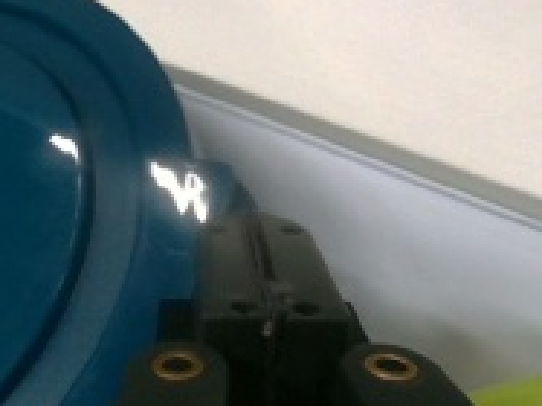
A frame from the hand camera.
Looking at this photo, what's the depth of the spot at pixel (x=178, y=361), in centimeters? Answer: ~7.2 centimeters
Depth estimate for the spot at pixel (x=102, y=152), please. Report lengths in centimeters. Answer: ~10.9 centimeters
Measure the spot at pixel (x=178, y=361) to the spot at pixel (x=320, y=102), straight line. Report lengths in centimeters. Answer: ~12.5 centimeters
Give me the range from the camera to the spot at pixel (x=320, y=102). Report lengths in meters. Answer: ~0.185 meters
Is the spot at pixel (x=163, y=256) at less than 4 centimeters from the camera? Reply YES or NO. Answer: NO
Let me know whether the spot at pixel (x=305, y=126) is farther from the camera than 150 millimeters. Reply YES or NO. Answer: YES
